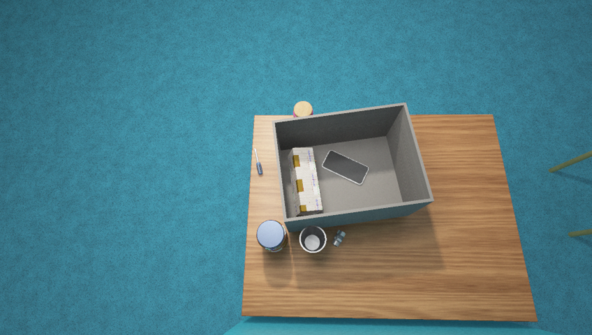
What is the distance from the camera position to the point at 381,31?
7.348 ft

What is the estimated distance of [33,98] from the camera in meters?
2.155

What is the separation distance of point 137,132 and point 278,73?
1027 millimetres

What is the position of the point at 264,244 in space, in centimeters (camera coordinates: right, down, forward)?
(-8.9, 21.7, 86.7)

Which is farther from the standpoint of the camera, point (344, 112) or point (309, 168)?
point (309, 168)

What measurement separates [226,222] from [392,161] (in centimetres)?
111.5

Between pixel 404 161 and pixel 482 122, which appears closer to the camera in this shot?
pixel 404 161

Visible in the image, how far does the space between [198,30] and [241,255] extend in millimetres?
1675

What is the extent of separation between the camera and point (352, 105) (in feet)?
6.727

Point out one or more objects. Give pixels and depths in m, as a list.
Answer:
- phone (345, 167): 1.070 m
- jar (272, 236): 0.874 m
- cup (313, 239): 1.001 m
- box (304, 181): 0.982 m

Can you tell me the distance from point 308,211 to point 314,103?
1242 mm

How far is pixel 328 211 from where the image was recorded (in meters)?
1.030

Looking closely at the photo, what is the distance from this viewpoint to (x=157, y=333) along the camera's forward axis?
164.5cm

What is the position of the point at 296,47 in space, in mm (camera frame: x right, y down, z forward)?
(3, -869, 2221)

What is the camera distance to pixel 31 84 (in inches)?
86.30

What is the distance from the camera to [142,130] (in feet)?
6.701

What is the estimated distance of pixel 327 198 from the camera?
1044 mm

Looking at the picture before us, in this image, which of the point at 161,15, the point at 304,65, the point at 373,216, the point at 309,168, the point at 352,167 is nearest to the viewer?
the point at 373,216
